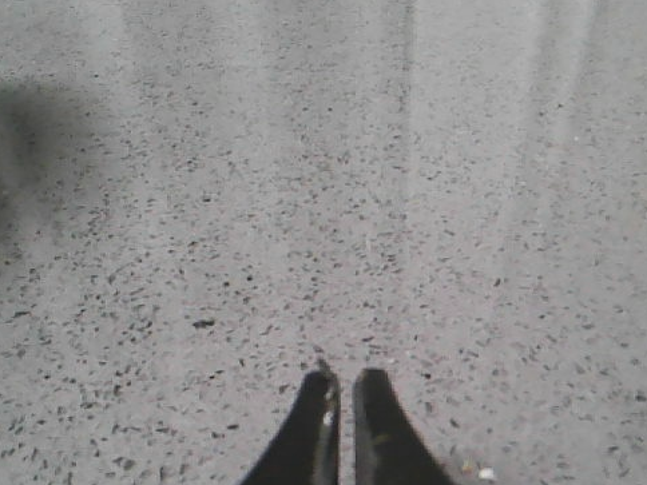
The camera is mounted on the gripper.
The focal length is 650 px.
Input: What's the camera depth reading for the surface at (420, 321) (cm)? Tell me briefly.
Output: Roughly 19.1 centimeters from the viewpoint.
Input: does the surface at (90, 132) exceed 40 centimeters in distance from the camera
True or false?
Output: False
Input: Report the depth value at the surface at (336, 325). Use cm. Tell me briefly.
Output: I'd say 19.1 centimeters.
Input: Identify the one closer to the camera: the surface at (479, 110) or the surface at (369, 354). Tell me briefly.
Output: The surface at (369, 354) is nearer.
